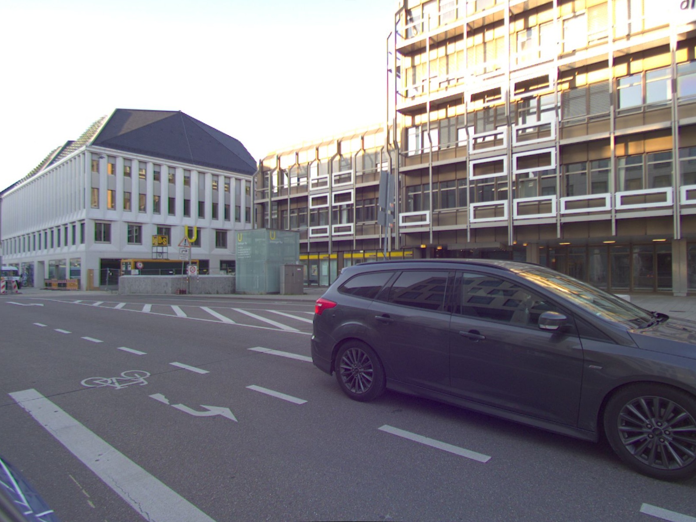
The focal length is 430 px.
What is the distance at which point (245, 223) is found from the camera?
53943mm

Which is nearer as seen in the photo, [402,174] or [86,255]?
[402,174]

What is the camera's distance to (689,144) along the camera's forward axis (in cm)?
2016

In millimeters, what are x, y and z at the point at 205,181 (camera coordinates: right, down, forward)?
(-16311, -8848, 49818)

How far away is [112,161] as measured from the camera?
1682 inches

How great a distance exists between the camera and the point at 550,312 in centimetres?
331

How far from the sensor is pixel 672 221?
2053 cm

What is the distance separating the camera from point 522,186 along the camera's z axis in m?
25.3

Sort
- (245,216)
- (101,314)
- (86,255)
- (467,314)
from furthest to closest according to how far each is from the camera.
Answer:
(245,216), (86,255), (101,314), (467,314)

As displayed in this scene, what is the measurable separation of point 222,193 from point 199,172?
355 cm

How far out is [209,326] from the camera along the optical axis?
10416mm

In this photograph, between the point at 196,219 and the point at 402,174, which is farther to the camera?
the point at 196,219

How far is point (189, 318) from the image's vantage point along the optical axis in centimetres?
1277

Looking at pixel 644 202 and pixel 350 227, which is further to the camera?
pixel 350 227

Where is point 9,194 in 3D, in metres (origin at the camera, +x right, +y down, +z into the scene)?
(-48.22, -9.22, 62.47)

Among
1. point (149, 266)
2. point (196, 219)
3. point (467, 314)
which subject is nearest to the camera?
point (467, 314)

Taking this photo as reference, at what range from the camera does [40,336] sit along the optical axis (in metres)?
9.54

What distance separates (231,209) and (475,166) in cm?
3353

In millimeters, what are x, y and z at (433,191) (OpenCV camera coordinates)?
(5671, -4472, 28526)

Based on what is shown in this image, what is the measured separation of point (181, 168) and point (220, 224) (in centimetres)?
739

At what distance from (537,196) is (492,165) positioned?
4.01 metres

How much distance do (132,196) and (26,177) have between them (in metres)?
30.4

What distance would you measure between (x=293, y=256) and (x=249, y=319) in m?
16.7
